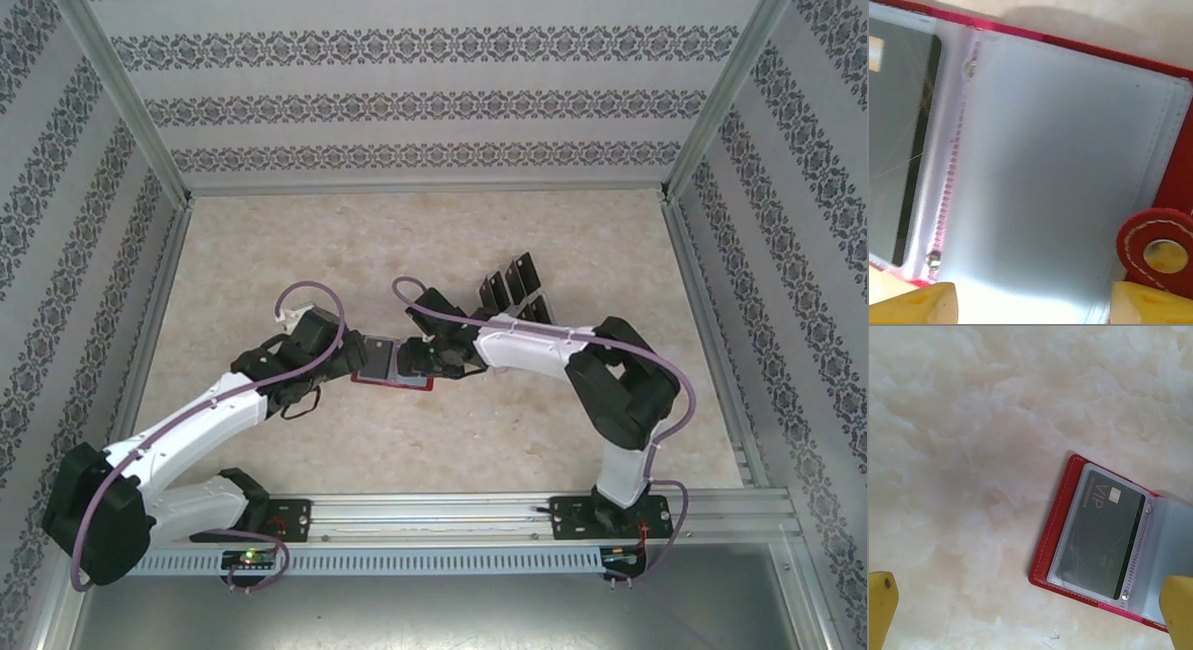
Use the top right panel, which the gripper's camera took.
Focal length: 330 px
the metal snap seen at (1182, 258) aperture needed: 1.0 cm
